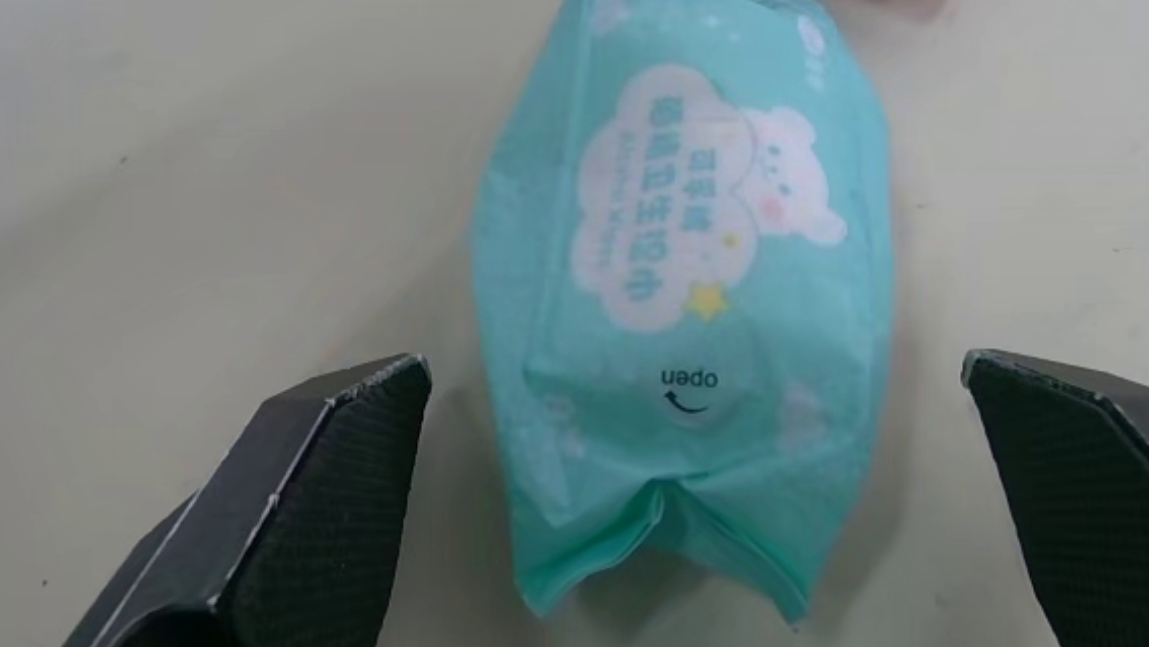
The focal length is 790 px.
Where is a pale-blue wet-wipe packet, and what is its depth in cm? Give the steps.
Position in the image: (683, 264)
Opposite edges: (475, 283), (891, 293)
Span in pixels = √((891 - 475)² + (293 - 283)²) = 416 px
Actual span ≈ 5.3 cm
Distance = focal length · actual span / span in pixels = 790 · 5.3 / 416 = 10.1 cm
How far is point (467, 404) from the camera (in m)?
0.109
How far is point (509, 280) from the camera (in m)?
0.098
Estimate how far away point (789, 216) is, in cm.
9.7
